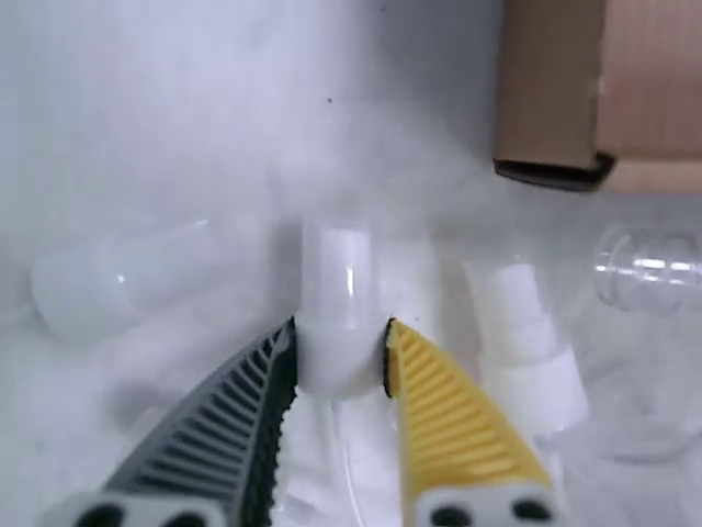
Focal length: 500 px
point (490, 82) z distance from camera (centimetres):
12.3
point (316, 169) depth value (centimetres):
12.7
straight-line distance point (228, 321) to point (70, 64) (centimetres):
7.3
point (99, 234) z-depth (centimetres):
12.6
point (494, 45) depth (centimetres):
12.1
